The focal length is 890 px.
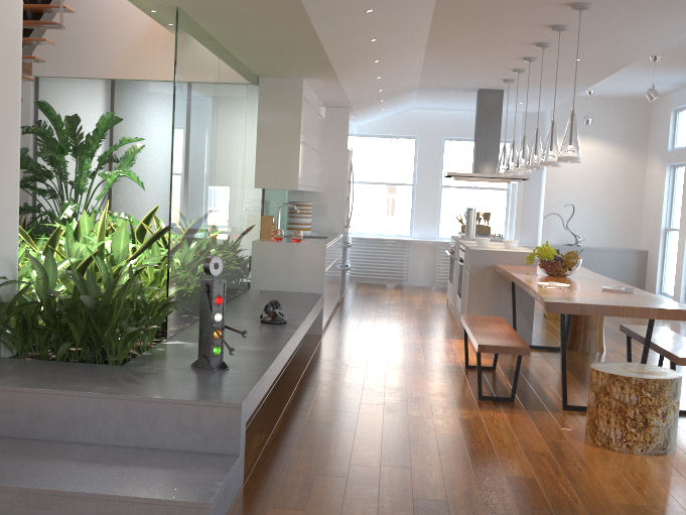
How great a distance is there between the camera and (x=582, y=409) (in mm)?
5572

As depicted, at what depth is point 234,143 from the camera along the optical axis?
693cm

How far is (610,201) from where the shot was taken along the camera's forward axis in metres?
12.3

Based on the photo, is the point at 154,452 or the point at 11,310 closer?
the point at 154,452

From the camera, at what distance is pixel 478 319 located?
21.9 ft

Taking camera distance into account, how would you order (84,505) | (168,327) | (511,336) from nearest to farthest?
(84,505) → (168,327) → (511,336)

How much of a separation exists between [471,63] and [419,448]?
15.8 ft

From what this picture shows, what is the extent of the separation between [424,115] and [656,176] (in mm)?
3239

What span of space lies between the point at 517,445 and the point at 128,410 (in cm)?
208

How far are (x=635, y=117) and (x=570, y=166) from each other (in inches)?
41.3

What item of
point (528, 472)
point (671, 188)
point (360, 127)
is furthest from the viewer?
point (360, 127)

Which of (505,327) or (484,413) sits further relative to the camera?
(505,327)

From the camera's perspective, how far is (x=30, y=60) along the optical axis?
22.1 feet

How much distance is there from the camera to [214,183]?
6.24 metres

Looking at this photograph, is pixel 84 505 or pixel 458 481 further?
pixel 458 481

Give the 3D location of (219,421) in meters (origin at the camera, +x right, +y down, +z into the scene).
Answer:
(-0.52, 0.69, 3.70)

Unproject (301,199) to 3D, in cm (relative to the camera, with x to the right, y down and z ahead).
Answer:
(-49, -68, 1047)

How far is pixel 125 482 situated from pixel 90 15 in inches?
250

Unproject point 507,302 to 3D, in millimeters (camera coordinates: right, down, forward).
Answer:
(1477, 411, 8138)

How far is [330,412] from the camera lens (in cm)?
516

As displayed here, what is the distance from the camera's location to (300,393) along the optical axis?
561cm

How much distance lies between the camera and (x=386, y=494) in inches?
149

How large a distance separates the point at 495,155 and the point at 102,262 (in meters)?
6.20
